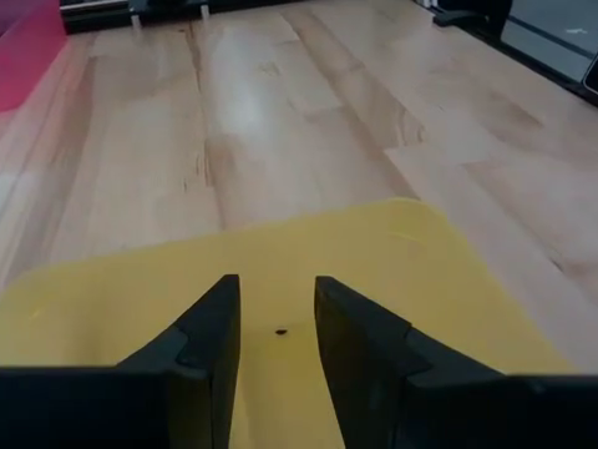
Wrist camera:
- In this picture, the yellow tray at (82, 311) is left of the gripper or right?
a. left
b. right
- a. left
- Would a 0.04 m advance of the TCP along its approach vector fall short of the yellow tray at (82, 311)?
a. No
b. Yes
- b. Yes
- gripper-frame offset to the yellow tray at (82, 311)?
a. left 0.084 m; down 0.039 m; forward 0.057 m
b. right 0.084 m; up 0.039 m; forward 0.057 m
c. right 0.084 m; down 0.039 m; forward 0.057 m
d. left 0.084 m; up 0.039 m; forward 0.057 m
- a. left 0.084 m; down 0.039 m; forward 0.057 m
